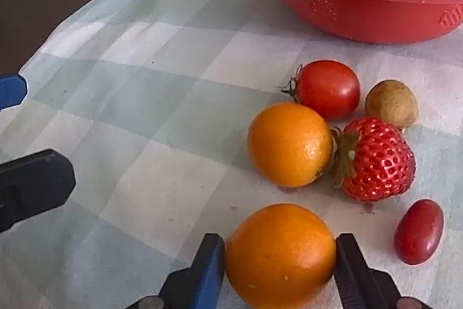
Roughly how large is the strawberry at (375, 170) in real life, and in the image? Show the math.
True size ≈ 3.3 cm
Edges: (375, 118), (375, 201)
Apparent size = 201 - 118 = 83 px
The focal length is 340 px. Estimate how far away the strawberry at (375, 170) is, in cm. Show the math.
Distance from the camera = focal length · true size / apparent size = 340 · 3.3 / 83 = 13.5 cm
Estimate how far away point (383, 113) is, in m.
0.147
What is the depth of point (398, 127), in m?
0.150
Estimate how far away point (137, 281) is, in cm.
13.4
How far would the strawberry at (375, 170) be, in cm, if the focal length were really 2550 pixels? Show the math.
Distance from the camera = focal length · true size / apparent size = 2550 · 3.3 / 83 = 101.4 cm
